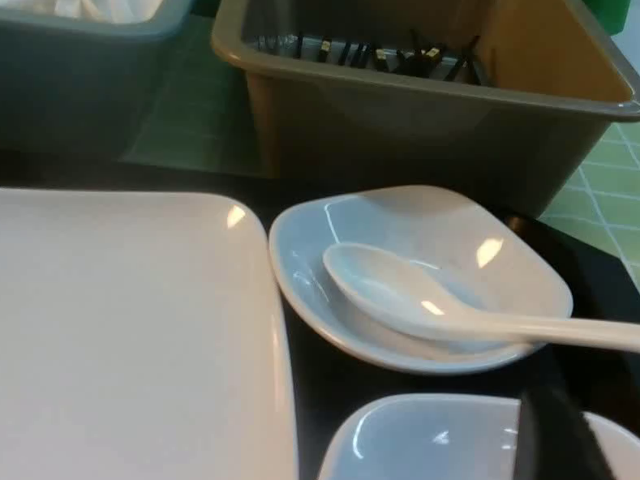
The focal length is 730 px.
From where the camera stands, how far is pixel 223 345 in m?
0.306

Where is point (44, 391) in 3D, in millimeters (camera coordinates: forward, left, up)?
(285, 103, -57)

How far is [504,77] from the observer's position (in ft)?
1.655

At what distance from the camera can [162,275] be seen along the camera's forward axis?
0.335 meters

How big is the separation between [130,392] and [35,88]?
6.67 inches

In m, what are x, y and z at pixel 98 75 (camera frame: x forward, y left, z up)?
(0.358, 0.104, 0.078)

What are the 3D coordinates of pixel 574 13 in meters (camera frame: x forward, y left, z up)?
(0.429, -0.150, 0.134)

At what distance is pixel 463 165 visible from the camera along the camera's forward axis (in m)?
0.367

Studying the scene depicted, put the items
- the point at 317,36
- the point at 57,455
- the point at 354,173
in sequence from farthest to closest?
1. the point at 317,36
2. the point at 354,173
3. the point at 57,455

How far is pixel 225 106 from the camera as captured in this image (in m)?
0.471

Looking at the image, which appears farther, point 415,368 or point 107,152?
point 107,152

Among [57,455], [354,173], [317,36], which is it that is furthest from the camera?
[317,36]

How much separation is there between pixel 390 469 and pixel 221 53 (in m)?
0.188

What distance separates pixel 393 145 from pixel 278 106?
0.059 metres

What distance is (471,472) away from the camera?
0.877ft

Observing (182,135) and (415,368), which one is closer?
(415,368)

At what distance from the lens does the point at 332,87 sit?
324mm

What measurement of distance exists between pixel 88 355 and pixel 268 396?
0.243 feet

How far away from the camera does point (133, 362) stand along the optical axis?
0.976 feet

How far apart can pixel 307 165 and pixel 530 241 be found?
11.8cm

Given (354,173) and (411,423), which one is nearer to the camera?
(411,423)

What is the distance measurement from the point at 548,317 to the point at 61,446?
18.6 centimetres

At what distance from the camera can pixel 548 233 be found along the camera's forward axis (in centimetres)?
35.4
